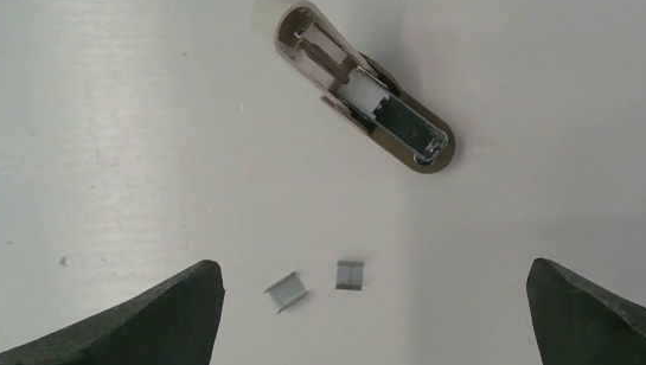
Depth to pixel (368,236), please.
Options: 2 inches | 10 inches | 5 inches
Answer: 10 inches
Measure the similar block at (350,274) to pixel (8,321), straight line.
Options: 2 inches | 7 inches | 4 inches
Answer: 7 inches
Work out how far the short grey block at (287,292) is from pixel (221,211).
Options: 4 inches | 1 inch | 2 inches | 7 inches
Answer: 2 inches
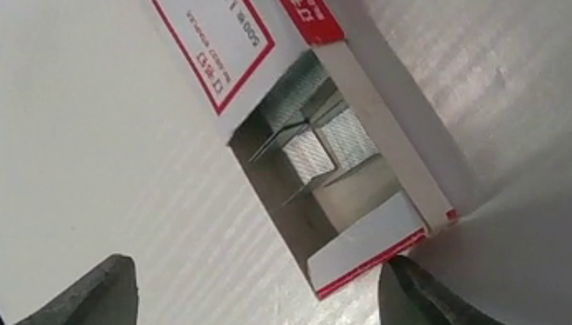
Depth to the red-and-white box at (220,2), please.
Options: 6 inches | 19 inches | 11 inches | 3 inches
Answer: 6 inches
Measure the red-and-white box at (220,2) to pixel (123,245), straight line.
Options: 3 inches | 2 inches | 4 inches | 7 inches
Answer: 4 inches
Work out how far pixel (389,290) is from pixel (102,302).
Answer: 2 inches
